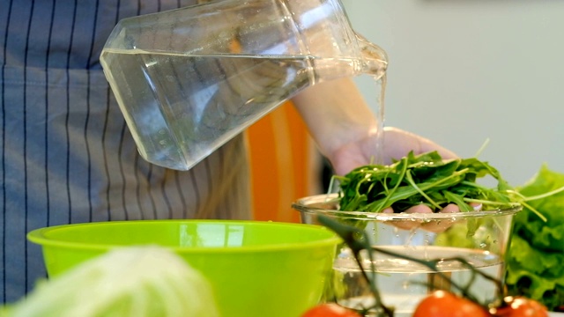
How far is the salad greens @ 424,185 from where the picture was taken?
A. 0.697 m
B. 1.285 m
B
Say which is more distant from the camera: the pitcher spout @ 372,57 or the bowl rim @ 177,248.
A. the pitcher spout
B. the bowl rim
A
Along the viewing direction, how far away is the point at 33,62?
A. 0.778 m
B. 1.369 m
B
